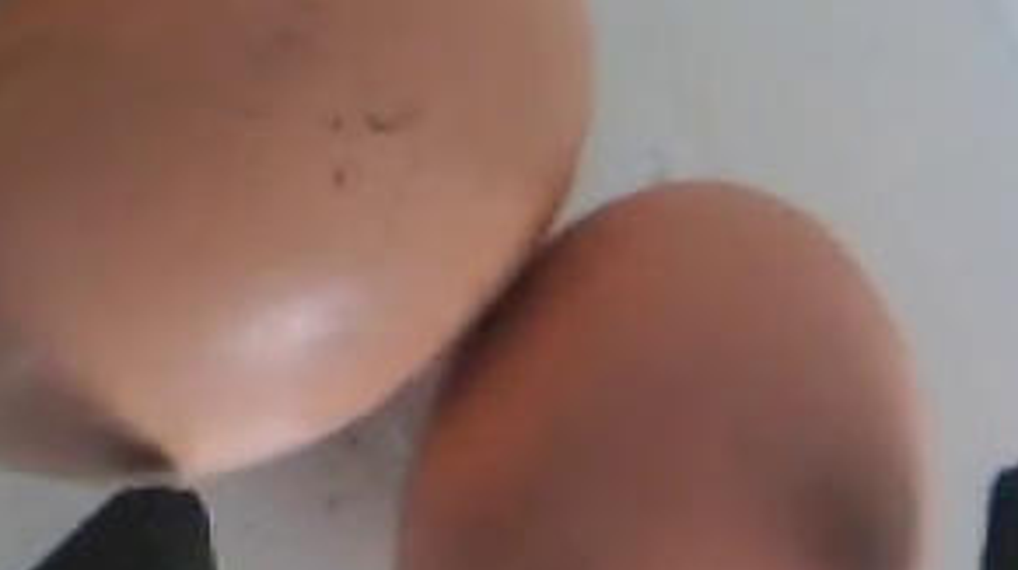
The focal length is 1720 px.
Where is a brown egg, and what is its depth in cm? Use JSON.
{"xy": [662, 505], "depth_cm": 12.2}
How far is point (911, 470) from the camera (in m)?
0.133
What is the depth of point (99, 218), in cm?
11.2
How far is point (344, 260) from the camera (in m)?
0.116
